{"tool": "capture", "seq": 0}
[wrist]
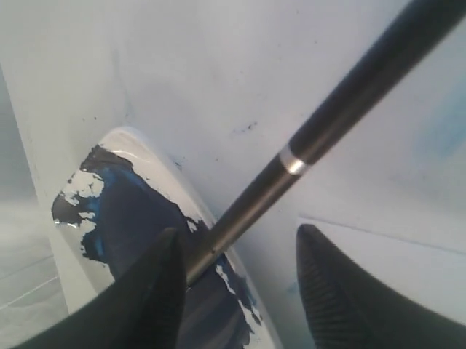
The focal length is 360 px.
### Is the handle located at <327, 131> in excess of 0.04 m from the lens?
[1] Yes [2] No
1

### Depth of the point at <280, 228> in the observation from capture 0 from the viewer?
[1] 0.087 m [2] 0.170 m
2

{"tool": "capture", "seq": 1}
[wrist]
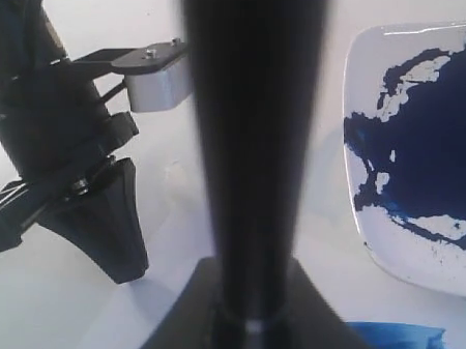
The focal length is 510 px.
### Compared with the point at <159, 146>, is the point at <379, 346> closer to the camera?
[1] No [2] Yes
2

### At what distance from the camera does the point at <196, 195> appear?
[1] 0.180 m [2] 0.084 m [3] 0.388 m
3

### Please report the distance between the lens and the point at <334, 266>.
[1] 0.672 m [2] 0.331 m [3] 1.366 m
2

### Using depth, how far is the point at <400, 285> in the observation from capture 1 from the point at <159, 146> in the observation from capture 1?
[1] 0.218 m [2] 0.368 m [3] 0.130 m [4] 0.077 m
1

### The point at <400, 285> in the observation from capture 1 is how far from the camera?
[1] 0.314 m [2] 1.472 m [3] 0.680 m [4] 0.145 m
1

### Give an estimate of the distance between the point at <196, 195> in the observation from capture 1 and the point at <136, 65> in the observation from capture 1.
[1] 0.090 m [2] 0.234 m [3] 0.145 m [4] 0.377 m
3

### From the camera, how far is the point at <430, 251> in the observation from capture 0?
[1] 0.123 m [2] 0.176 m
1

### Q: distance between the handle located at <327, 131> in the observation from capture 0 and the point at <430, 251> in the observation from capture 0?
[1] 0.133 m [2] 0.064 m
2

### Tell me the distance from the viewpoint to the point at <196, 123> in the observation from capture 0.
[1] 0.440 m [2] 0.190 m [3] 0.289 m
2

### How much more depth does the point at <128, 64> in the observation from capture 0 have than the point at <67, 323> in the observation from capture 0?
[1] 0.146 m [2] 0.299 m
1

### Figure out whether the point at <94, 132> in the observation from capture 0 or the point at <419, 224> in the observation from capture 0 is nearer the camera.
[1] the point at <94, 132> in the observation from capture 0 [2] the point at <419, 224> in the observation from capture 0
2

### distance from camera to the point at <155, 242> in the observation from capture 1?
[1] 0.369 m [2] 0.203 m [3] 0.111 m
1

